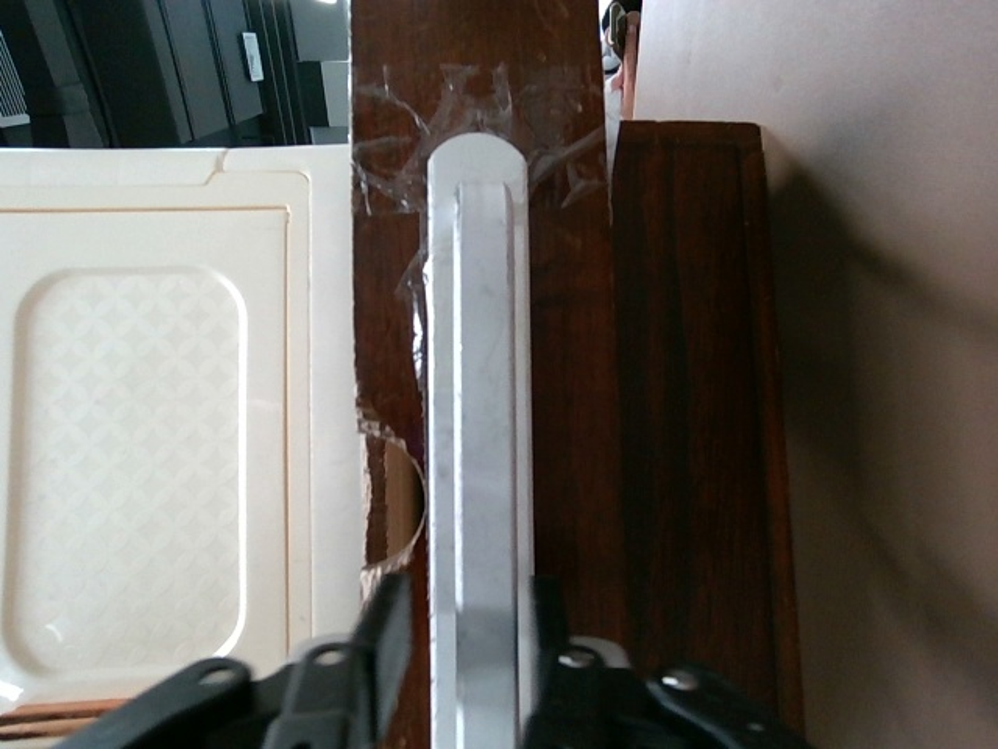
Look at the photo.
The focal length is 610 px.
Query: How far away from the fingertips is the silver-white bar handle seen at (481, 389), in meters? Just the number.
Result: 0.056
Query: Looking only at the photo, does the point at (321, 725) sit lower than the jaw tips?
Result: yes
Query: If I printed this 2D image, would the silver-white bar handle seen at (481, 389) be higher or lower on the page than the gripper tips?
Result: higher
